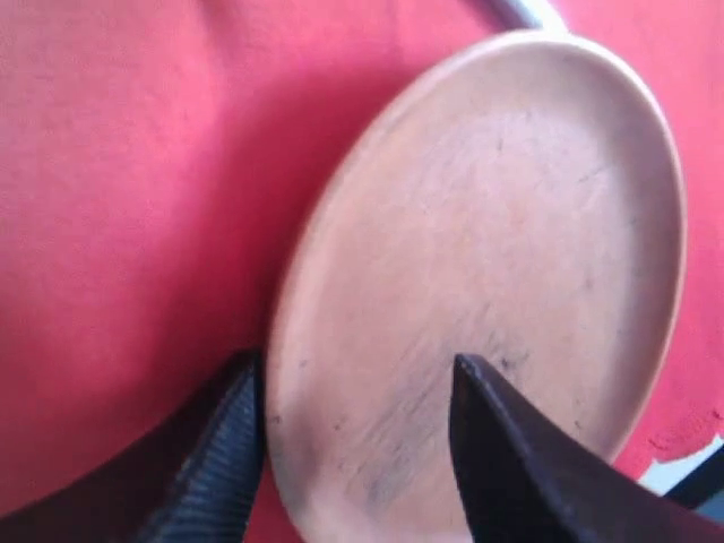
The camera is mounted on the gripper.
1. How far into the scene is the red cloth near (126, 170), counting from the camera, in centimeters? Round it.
10 centimeters.
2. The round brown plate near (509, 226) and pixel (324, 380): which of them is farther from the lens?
The round brown plate near (509, 226).
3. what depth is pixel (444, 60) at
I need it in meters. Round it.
0.14 meters.
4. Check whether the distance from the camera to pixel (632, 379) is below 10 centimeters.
No.
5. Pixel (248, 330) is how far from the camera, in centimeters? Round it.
12 centimeters.
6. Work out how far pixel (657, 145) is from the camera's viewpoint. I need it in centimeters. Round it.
17 centimeters.
